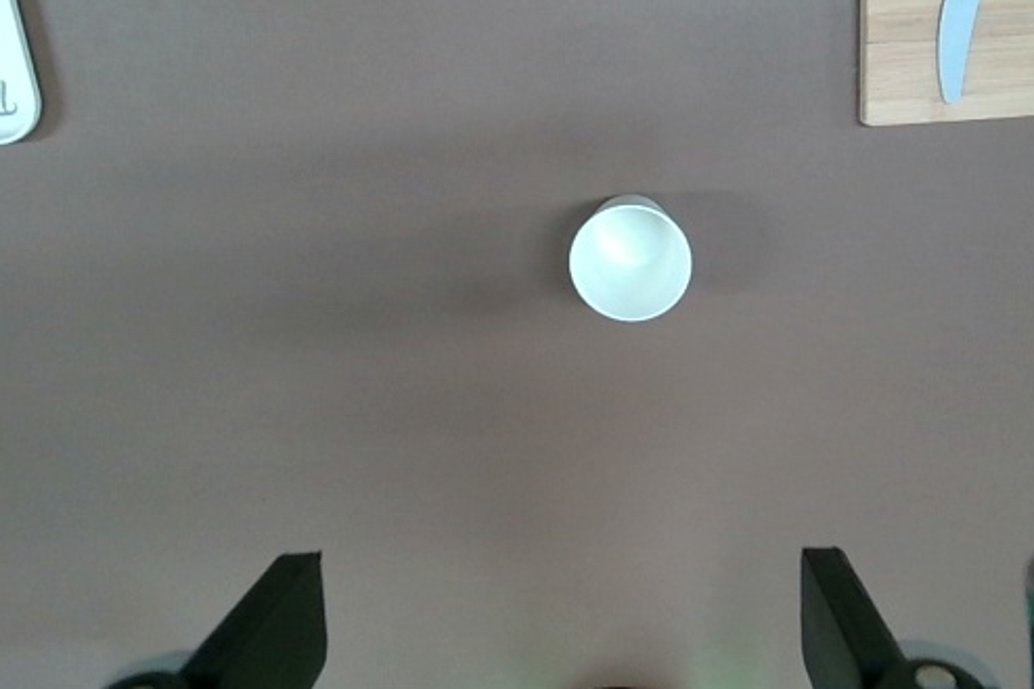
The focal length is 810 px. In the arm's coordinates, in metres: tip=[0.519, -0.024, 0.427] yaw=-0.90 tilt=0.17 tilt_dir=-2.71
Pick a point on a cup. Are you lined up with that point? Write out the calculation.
Cup: at (626, 254)
Going straight down, the gripper lands at: (619, 181)
Error right in the image ≈ 0.005 m
Error up in the image ≈ -0.048 m
Image right, in the arm's axes = (cos(yaw), sin(yaw)) = (cos(-0.90), sin(-0.90)) = (0.622, -0.783)
Image up, in the arm's axes = (-sin(yaw), cos(yaw)) = (0.783, 0.622)
Move = error right * image right + error up * image up = 0.005 * (0.622, -0.783) + (-0.048) * (0.783, 0.622) = (-0.034, -0.034) m
New position = tip + move = (0.519, -0.024) + (-0.034, -0.034) = (0.485, -0.058) m
Distance to move = sqrt((-0.034)^2 + (-0.034)^2) = 0.048 m
Lined up (within 0.02 m)? 0.048 >= 0.02, so no
